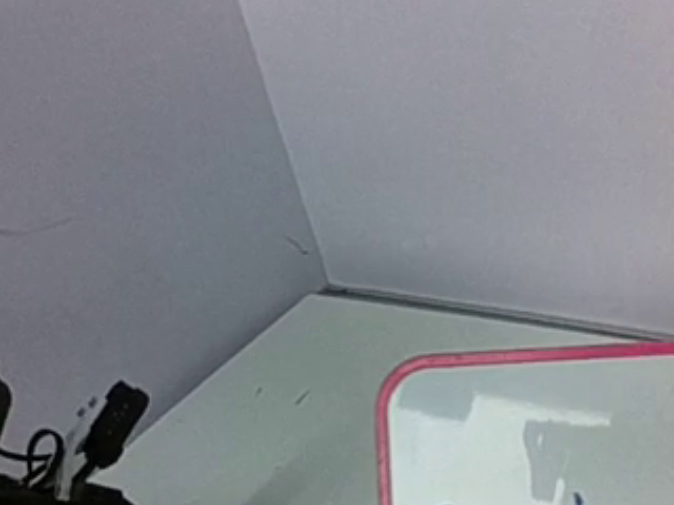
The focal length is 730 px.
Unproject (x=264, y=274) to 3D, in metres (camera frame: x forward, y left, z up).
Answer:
(0.973, 0.097, -0.029)

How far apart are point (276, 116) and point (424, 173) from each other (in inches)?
9.17

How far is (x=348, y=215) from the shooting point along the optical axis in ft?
3.13

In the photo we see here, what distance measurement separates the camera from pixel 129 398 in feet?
1.47

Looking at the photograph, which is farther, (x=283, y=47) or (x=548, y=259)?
(x=283, y=47)

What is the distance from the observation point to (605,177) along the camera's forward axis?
2.239 feet

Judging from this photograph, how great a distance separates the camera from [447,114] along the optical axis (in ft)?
2.54

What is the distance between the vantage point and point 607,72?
24.77 inches

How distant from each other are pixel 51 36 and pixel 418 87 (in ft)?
1.31

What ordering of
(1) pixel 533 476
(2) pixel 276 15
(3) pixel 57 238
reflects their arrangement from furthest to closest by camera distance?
1. (2) pixel 276 15
2. (3) pixel 57 238
3. (1) pixel 533 476

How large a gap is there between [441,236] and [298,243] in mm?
235

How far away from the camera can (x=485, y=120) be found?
74.6 centimetres

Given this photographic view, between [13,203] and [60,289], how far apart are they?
108 millimetres

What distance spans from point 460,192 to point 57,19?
0.48 metres

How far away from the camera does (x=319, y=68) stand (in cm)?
86.5

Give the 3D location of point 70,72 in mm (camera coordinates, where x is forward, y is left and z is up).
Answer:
(740, 287, 200)

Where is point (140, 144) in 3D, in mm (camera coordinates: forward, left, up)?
(814, 226, 128)

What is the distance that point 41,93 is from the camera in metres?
0.72

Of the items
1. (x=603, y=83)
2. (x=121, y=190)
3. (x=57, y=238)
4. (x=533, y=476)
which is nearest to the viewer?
(x=533, y=476)

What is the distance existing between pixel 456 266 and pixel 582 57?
320mm

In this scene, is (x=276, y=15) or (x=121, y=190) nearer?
(x=121, y=190)

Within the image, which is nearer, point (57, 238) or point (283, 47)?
point (57, 238)

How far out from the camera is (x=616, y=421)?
26.7cm
